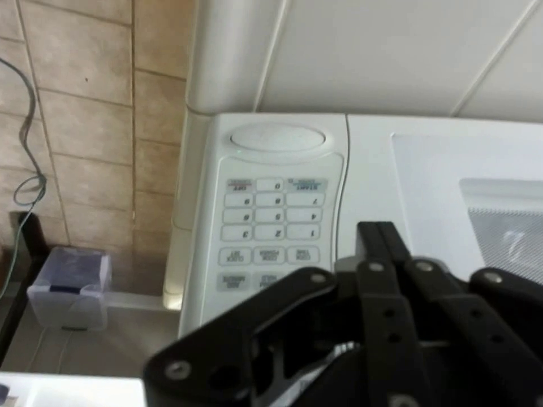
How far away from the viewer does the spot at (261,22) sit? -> Depth: 10.5 inches.
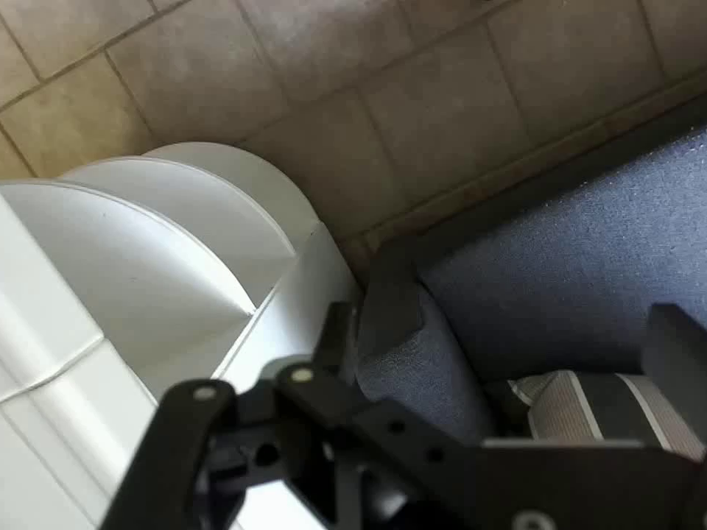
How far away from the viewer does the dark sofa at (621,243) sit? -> Depth: 31.2 inches.
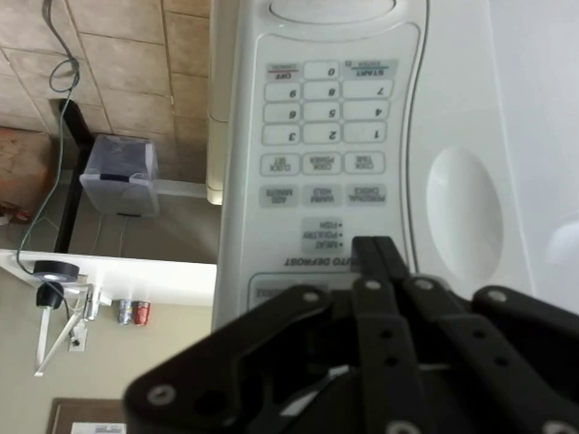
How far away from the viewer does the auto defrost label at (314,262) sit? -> Depth: 7.0 inches.
